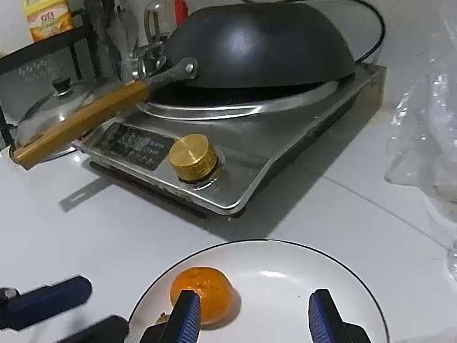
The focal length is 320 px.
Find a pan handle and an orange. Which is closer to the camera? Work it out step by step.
Pan handle: at (127, 95), depth: about 34.3 cm
Orange: at (216, 294), depth: about 20.9 cm
Depths: 20.9 < 34.3
Answer: orange
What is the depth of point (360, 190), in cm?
35.2
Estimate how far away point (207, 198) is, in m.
0.26
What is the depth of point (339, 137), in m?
0.45
